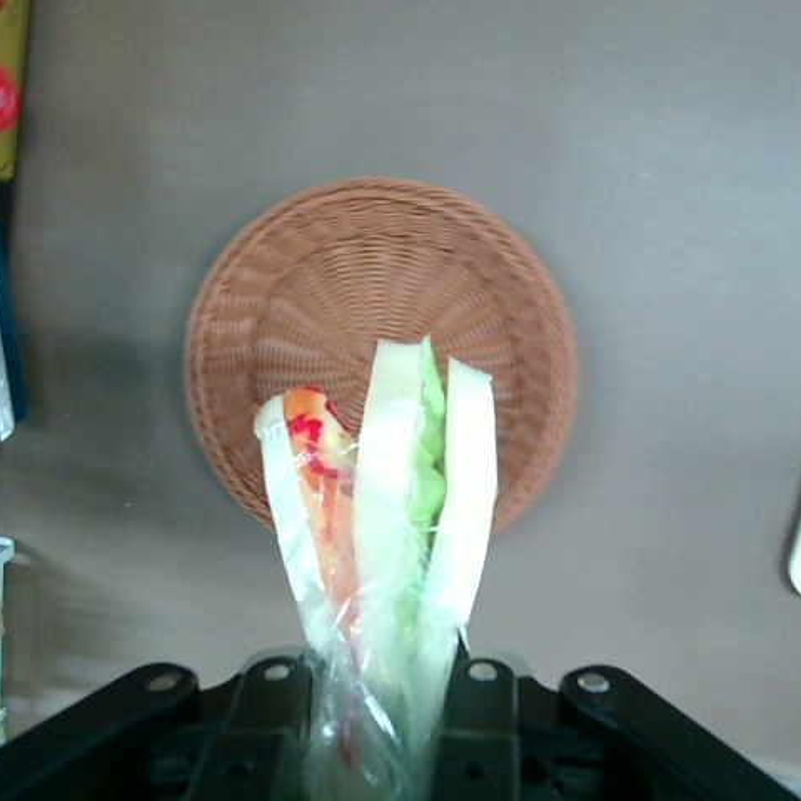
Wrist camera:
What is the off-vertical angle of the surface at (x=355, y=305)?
89 deg.

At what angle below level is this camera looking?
77 deg.

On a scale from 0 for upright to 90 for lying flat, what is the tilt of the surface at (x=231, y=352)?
35 deg.

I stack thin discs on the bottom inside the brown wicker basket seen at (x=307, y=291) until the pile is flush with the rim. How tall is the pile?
0.046 m.

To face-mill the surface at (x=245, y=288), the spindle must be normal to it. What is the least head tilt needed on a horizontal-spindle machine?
35 deg.

